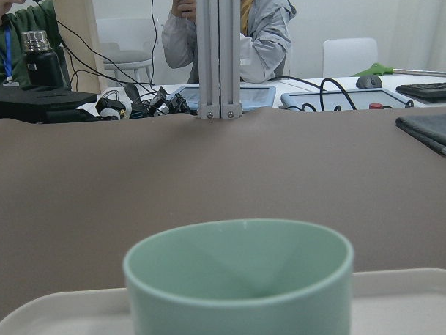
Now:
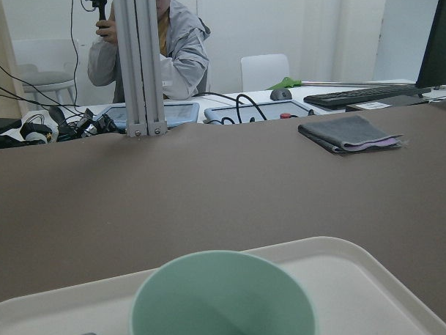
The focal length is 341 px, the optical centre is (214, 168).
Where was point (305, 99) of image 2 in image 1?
[397, 88]
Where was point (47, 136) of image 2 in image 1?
[120, 113]
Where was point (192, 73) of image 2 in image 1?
[271, 55]
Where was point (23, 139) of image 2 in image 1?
[98, 114]
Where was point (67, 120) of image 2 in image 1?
[141, 98]
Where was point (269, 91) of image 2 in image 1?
[355, 78]
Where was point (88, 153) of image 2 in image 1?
[158, 133]
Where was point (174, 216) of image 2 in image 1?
[244, 214]
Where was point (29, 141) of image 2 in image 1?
[103, 117]
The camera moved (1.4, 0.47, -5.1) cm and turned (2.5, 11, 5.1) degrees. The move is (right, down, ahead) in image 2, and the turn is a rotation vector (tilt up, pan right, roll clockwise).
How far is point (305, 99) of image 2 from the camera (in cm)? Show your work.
Match in image 1: (397, 88)
Lens distortion: small
With the camera's turn undone = (397, 88) rotated by (-2.5, -11, -5.1) degrees = (312, 97)
Shift in x = 312 - 305 = 7 px, too small to triangulate
Depth by eye ≈ 120.6 cm
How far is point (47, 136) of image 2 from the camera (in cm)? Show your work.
Match in image 1: (120, 113)
Lens distortion: small
With the camera's turn undone = (120, 113) rotated by (-2.5, -11, -5.1) degrees = (41, 137)
Shift in x = 41 - 47 = -6 px, too small to triangulate
Depth by eye ≈ 73.0 cm
